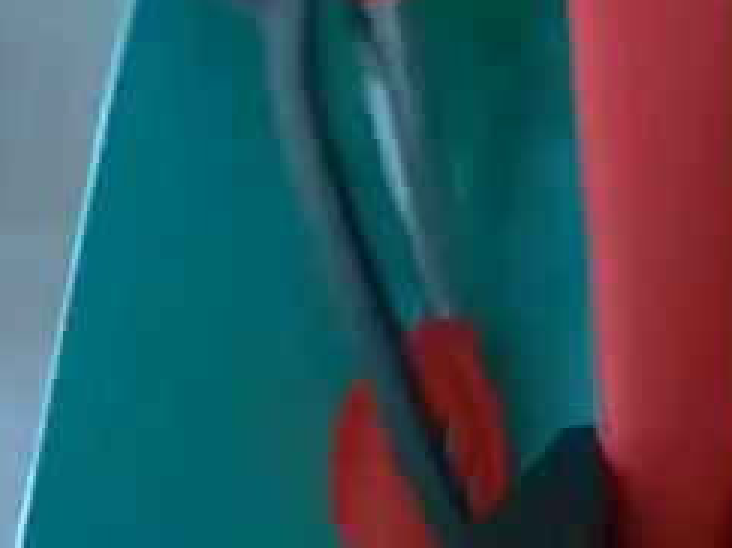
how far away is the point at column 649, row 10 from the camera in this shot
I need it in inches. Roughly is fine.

Approx. 3 in.

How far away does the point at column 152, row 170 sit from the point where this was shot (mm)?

Approx. 284 mm.

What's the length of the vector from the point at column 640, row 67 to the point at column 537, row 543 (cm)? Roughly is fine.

Approx. 4 cm.

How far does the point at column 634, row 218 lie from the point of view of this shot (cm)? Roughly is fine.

Approx. 8 cm.

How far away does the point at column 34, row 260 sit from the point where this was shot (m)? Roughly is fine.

Approx. 2.06 m.

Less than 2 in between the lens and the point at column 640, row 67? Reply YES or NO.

NO.

